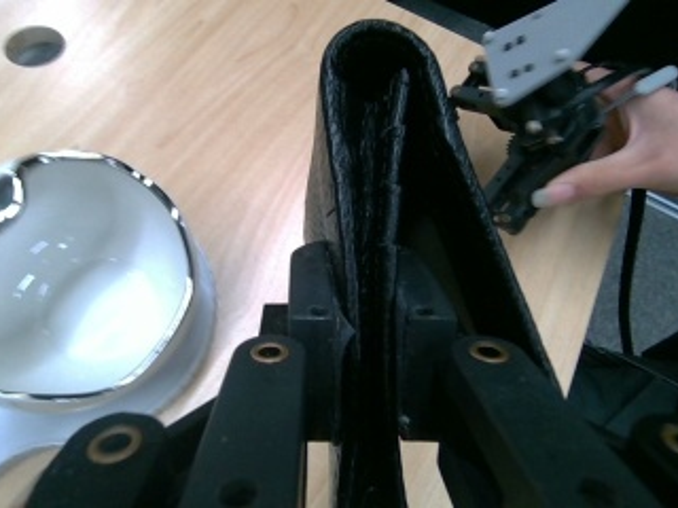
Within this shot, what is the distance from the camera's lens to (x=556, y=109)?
28.1 cm

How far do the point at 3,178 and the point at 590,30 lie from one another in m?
0.310

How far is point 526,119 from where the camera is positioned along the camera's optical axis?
29.2 centimetres

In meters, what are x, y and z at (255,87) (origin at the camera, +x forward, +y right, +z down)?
(0.403, -0.075, -0.148)

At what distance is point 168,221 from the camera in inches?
9.99

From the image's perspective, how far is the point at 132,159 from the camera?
353 mm

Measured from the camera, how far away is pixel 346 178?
0.300 ft

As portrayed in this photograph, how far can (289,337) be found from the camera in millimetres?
75

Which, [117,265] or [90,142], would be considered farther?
[90,142]

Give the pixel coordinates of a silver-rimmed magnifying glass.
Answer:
(58,276)

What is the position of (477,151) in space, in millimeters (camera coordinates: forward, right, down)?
(411, 120, -90)

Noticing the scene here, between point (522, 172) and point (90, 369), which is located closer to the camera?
point (90, 369)

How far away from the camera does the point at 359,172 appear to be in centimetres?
9.9

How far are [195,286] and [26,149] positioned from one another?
21.4cm

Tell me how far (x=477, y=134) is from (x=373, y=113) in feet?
1.110

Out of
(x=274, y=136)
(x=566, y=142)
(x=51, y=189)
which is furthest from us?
(x=274, y=136)

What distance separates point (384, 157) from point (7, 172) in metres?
0.199

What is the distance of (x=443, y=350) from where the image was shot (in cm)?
7.9
